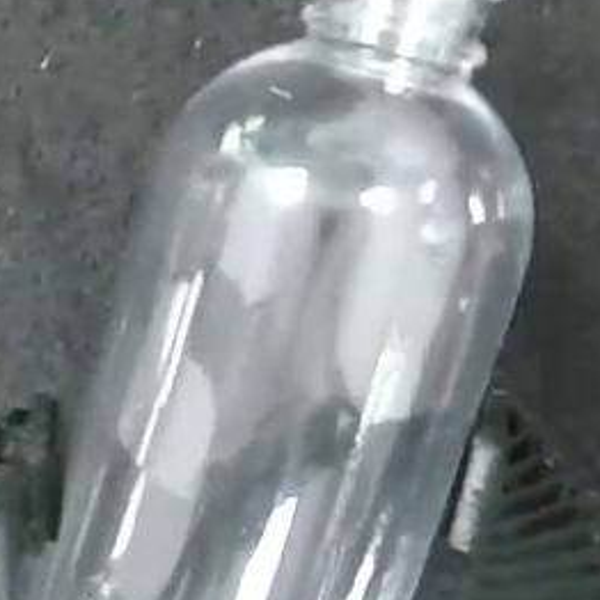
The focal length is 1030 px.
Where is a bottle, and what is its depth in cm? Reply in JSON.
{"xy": [330, 250], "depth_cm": 12.5}
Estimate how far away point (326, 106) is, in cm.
12.6
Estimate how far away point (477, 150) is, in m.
0.127
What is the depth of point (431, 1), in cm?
12.5
